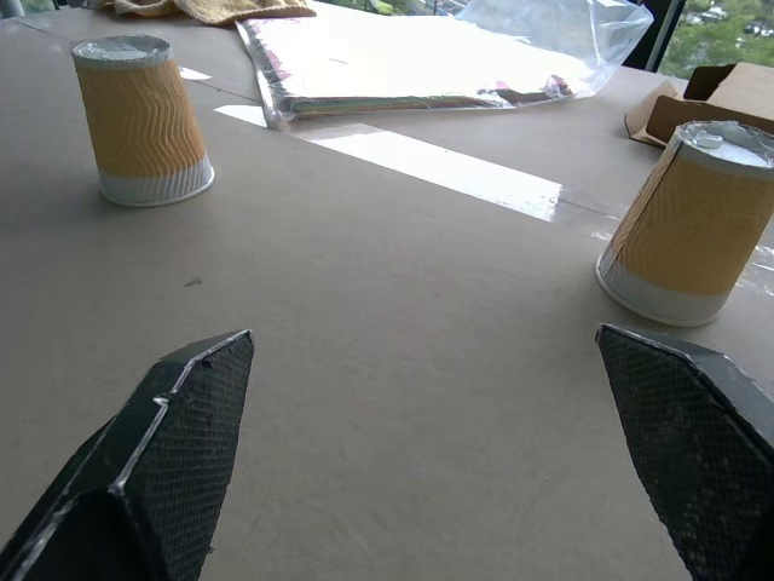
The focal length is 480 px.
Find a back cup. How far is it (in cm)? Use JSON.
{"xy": [692, 224], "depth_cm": 22.2}
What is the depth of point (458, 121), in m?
0.431
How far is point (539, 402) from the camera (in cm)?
19.9
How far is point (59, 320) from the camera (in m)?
0.227
